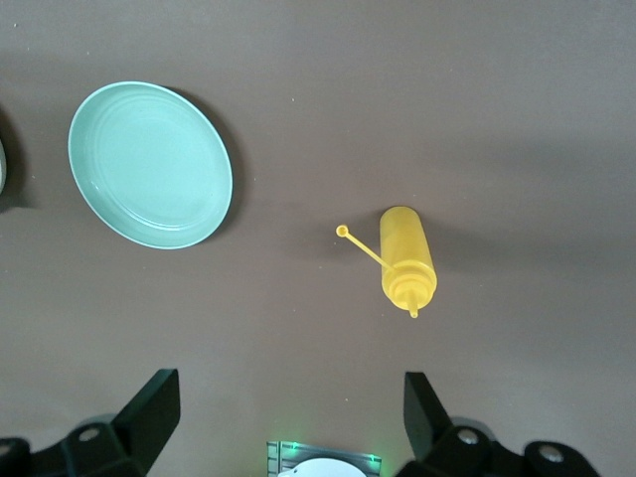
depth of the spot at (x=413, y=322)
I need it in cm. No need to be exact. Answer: 52
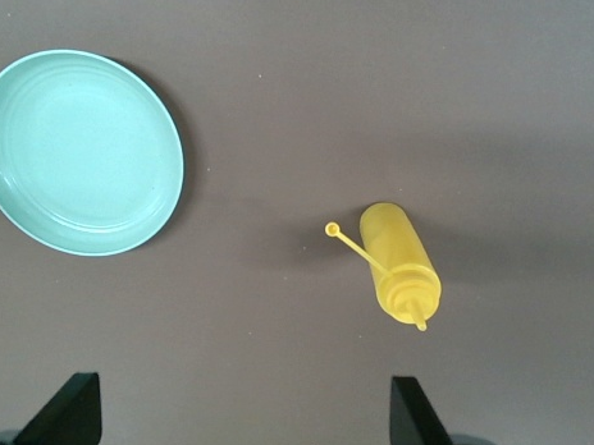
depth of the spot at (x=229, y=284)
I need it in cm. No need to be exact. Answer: 53
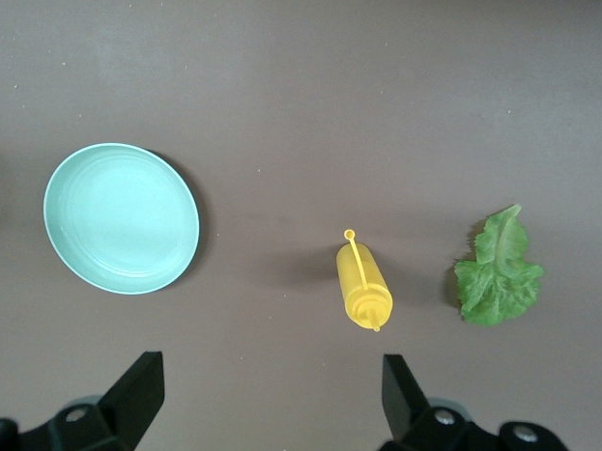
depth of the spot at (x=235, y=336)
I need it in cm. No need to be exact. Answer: 54
